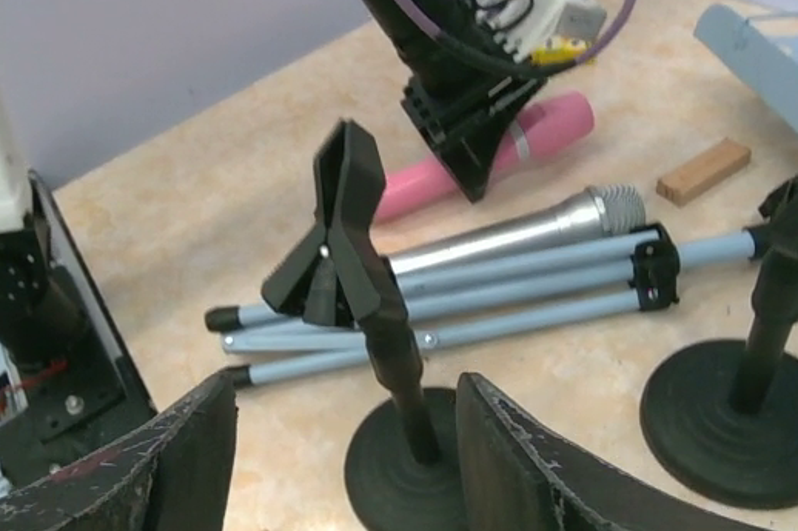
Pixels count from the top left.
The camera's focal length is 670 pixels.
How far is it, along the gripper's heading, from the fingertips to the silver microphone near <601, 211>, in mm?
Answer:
271 mm
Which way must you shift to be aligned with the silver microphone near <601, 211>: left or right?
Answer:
right
